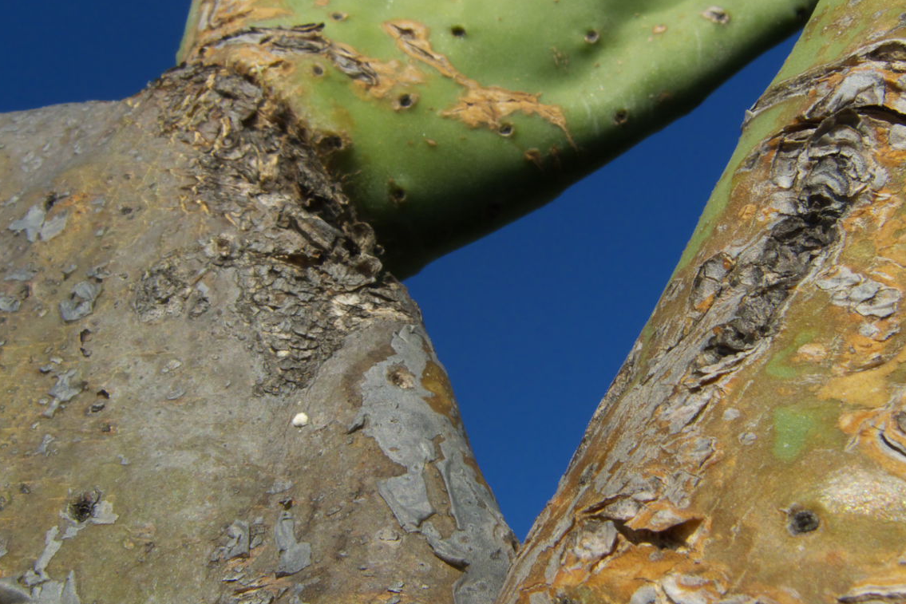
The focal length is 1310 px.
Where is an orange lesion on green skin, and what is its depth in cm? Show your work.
Position in the image: (474, 92)
Endpoints: (384, 29), (571, 144)
Size in pixels = √((571 − 384)² + (144 − 29)²) = 220 px
Physical size ≈ 5.7 cm
Depth = focal length × physical size ÷ size in pixels = 1310 × 5.7 ÷ 220 = 33.9 cm
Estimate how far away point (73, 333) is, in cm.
28.1
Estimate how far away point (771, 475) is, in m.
0.191
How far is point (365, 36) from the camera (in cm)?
34.1
